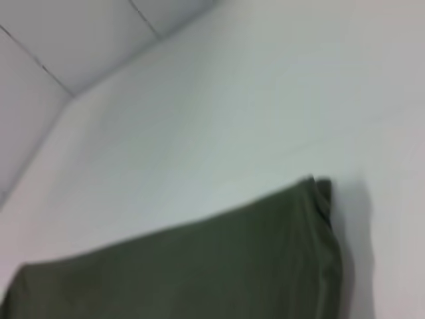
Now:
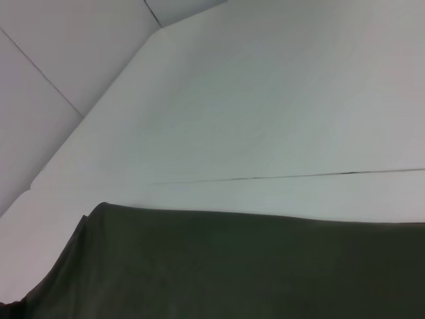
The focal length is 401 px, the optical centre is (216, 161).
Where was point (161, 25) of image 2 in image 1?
[72, 95]
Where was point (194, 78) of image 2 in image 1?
[104, 132]
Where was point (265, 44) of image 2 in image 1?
[161, 89]
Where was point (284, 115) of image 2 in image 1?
[178, 141]
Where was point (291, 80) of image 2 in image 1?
[182, 112]
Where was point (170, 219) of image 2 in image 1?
[88, 259]
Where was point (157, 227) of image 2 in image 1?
[76, 270]
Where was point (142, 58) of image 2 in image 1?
[58, 129]
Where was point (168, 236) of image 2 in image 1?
[86, 275]
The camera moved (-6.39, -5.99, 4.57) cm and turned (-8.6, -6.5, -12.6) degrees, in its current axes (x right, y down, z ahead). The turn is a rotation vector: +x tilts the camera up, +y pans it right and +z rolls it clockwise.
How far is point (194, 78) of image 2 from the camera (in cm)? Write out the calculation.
Same point in image 1: (104, 132)
Lens distortion: small
Without the rotation = (104, 132) rotated by (8.6, 6.5, 12.6) degrees = (165, 53)
Disparity in x = 165 - 194 = -29 px
Pixels from centre = 165 - 216 = -51 px
Depth = (focal length * move right - pixels from centre * move ahead) / disparity = (401 * (-6.39) - (-51) * 4.57) / (-29) = (-2562.39 - (-233.07)) / (-29) = -2329.32 / (-29) = 80.3 cm
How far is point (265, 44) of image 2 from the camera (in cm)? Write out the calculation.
Same point in image 1: (161, 89)
Lens distortion: small
Without the rotation = (161, 89) rotated by (8.6, 6.5, 12.6) degrees = (230, 20)
Disparity in x = 230 - 265 = -35 px
Pixels from centre = 230 - 216 = 14 px
Depth = (focal length * move right - pixels from centre * move ahead) / disparity = (401 * (-6.39) - 14 * 4.57) / (-35) = (-2562.39 - 63.98) / (-35) = -2626.37 / (-35) = 75.0 cm
